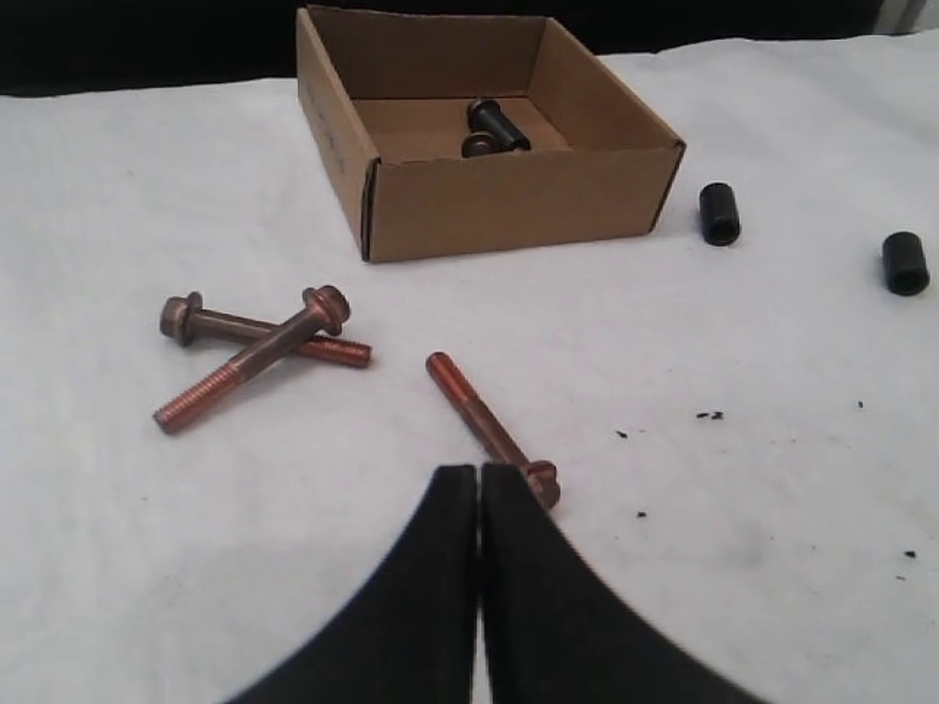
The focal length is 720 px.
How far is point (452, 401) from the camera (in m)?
0.254
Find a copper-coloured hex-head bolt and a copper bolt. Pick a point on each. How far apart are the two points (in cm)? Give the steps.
Copper-coloured hex-head bolt: pixel (324, 311), depth ≈ 25.5 cm
Copper bolt: pixel (445, 373), depth ≈ 26.0 cm
Difference across the image ≈ 4.8 cm
Depth difference = 26.0 - 25.5 = 0.5 cm
Distance = √(difference across the image² + depth difference²) = √(4.8² + 0.5²) = 4.8 cm
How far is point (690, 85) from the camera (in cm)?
50.4
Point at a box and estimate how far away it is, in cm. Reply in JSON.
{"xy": [389, 81], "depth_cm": 41.6}
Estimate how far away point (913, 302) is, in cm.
34.8
